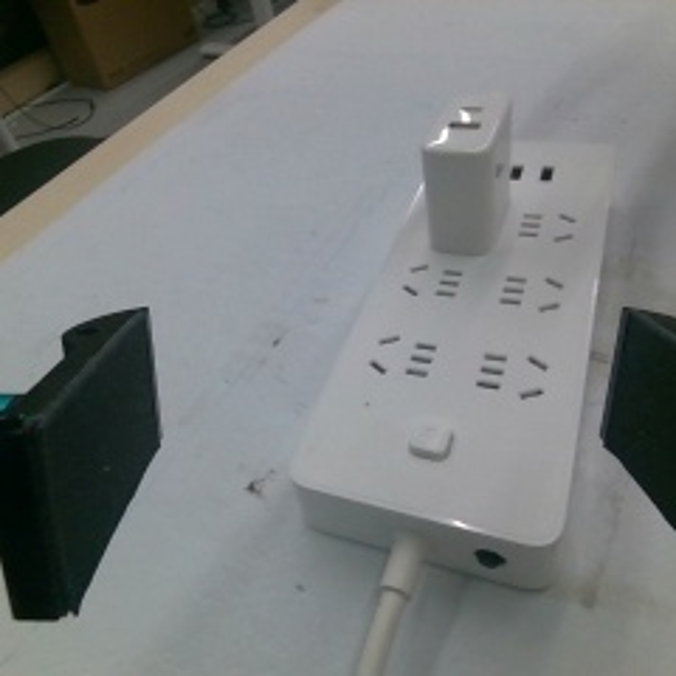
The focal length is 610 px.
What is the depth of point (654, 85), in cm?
38.4
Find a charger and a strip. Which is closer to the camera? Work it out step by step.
Charger: pixel (466, 173), depth ~ 23.2 cm
Strip: pixel (477, 381), depth ~ 21.0 cm
Depths: 21.0 < 23.2
Answer: strip
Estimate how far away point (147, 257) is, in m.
0.35
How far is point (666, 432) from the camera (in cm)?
9.0
